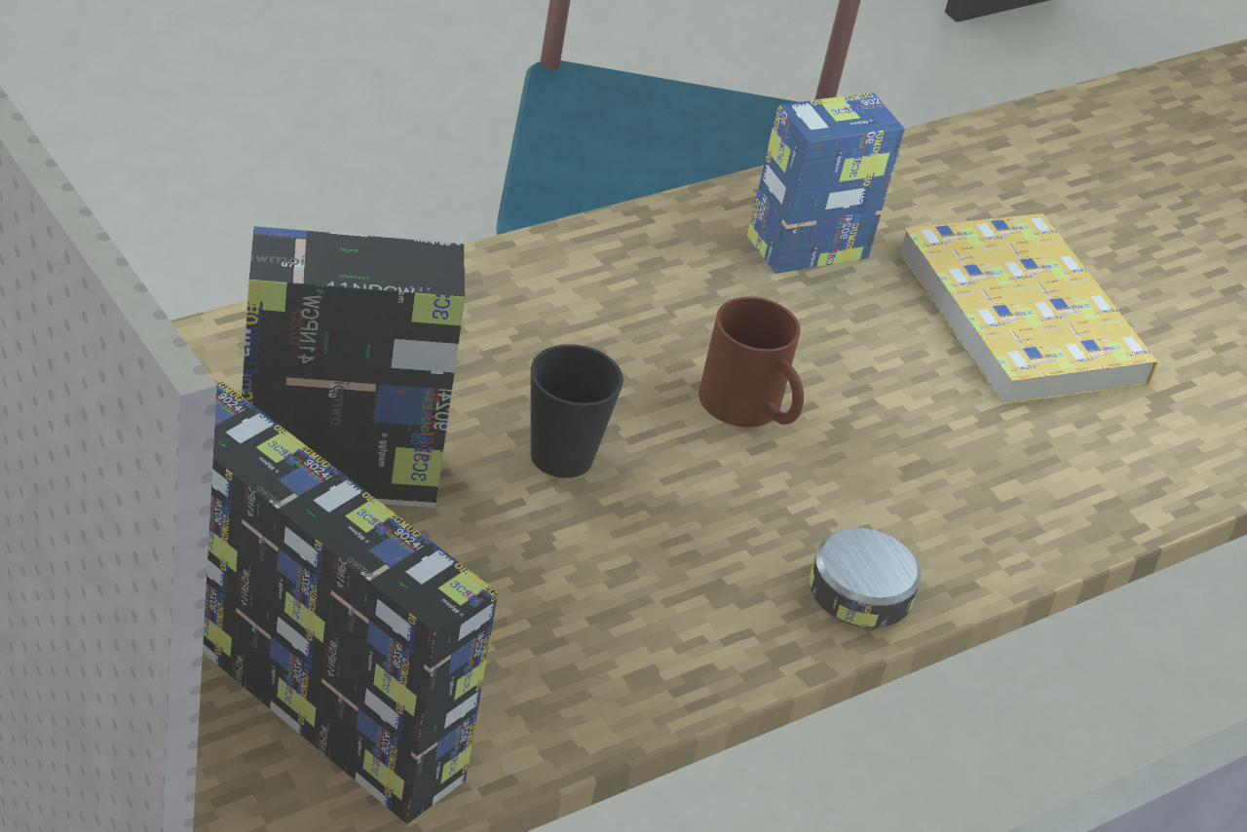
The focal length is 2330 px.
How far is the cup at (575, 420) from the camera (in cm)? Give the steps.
True span ~ 10.8 cm
Endpoints: (574, 477), (577, 345)
Apparent span = sqrt((577 - 574)**2 + (477 - 345)**2) = 132 px
Depth = focal length * true span / apparent span = 2330 * 10.8 / 132 = 190.6 cm
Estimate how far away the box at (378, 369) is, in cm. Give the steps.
True span ~ 15.8 cm
Endpoints: (244, 358), (453, 376)
Apparent span = sqrt((453 - 244)**2 + (376 - 358)**2) = 210 px
Depth = focal length * true span / apparent span = 2330 * 15.8 / 210 = 175.3 cm
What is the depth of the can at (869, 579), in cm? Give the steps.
True span ~ 8.4 cm
Endpoints: (813, 561), (915, 595)
Apparent span = sqrt((915 - 813)**2 + (595 - 561)**2) = 108 px
Depth = focal length * true span / apparent span = 2330 * 8.4 / 108 = 181.2 cm
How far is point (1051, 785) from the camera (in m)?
2.971
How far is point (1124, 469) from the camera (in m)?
2.039
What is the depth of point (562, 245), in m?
2.155
